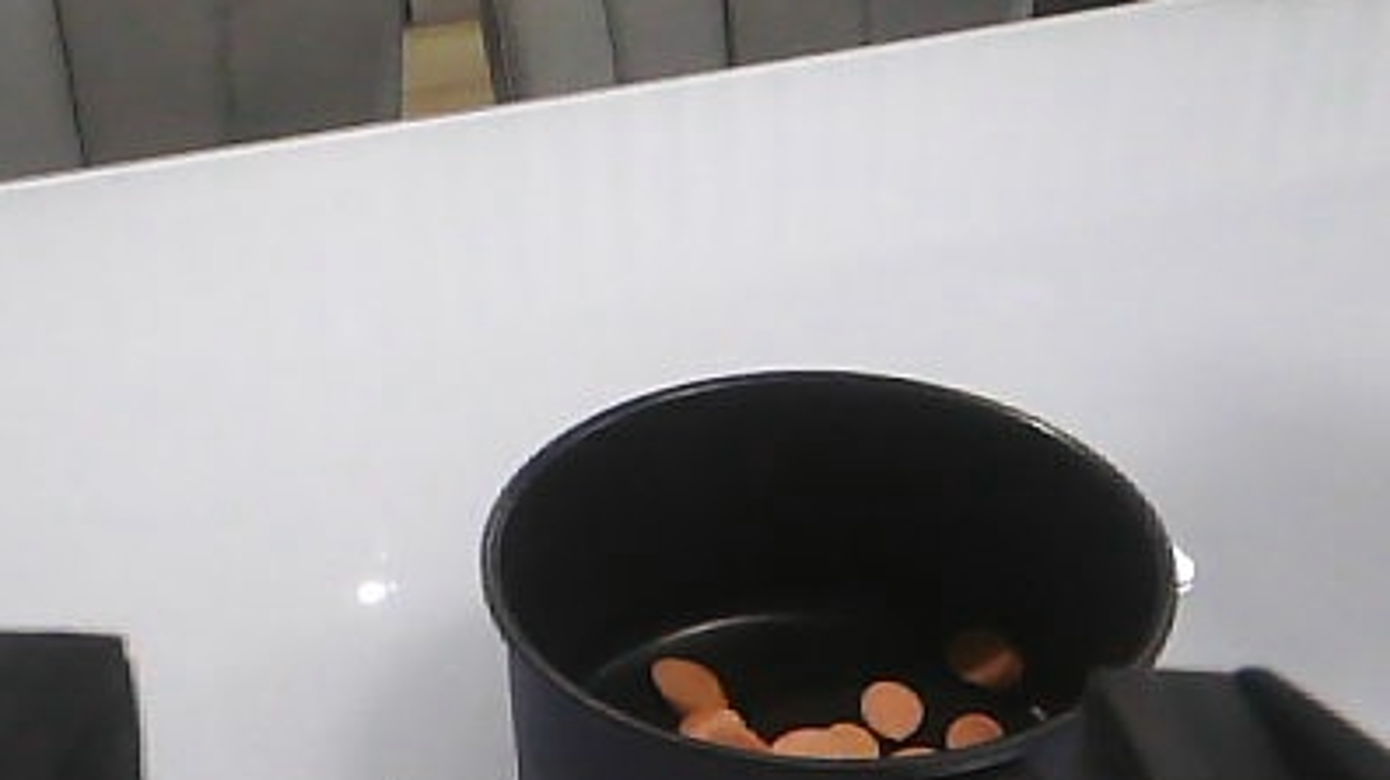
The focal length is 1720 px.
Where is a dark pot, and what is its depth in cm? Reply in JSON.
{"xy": [796, 529], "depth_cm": 51.7}
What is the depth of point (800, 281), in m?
0.752
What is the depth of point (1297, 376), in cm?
66.3
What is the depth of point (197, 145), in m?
1.299
